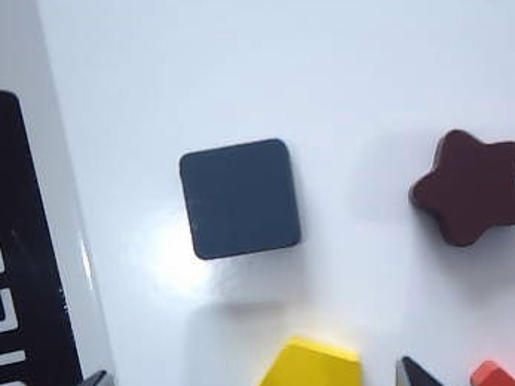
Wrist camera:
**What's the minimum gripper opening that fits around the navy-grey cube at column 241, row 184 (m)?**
~0.032 m

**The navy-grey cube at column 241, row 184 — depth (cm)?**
~19.5 cm

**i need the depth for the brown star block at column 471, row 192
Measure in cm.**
~19.1 cm

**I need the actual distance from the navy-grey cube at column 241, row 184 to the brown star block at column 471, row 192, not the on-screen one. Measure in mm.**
~66 mm

